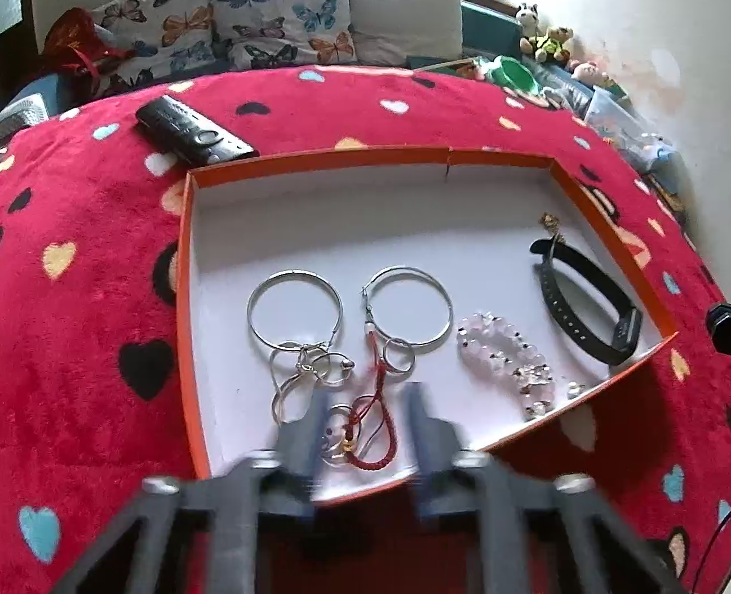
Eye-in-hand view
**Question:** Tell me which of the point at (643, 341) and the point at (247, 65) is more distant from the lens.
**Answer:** In terms of distance to the camera, between the point at (643, 341) and the point at (247, 65) the larger belongs to the point at (247, 65).

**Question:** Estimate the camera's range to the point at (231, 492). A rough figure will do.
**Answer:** Measured from the camera, the point at (231, 492) is 6 cm away.

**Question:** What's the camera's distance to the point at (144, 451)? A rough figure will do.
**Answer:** The z-distance from the camera to the point at (144, 451) is 12 cm.

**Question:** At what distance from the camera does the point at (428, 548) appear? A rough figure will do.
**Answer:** The z-distance from the camera to the point at (428, 548) is 12 cm.

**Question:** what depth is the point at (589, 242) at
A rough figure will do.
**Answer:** Looking through the camera, the point at (589, 242) is about 25 cm away.

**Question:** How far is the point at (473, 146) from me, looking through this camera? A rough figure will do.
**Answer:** By my estimate, the point at (473, 146) is 30 cm from the camera.

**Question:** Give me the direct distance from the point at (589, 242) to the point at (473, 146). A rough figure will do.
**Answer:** The point at (473, 146) lies at a distance from the point at (589, 242) of about 14 cm.

